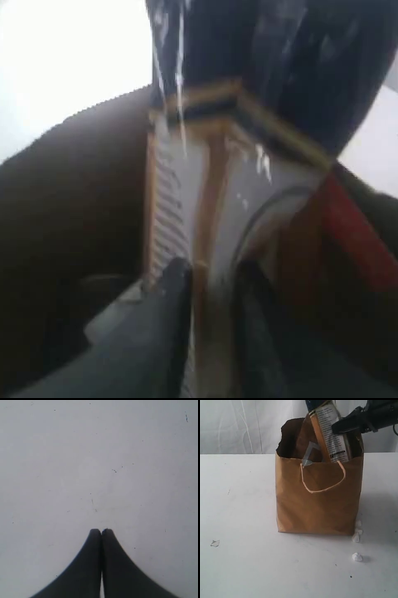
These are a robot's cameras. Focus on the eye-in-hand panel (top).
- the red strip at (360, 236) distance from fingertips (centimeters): 5.1
